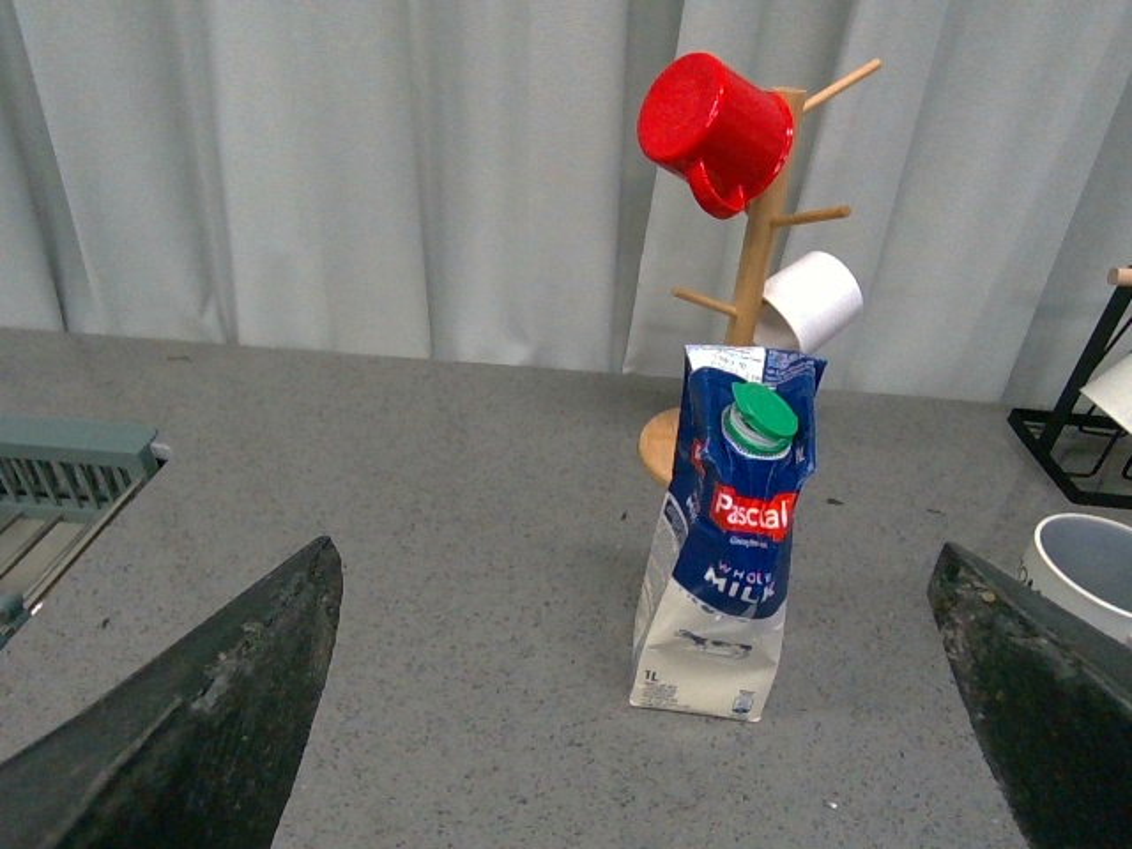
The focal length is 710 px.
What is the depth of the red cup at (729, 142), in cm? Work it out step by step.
True size ~ 9.2 cm
Endpoints: (660, 77), (771, 181)
Size in pixels = sqrt((771 - 660)**2 + (181 - 77)**2) = 152 px
Depth = focal length * true size / size in pixels = 710 * 9.2 / 152 = 43.0 cm
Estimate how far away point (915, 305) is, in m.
0.671
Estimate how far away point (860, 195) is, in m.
0.606
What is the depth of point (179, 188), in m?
0.659
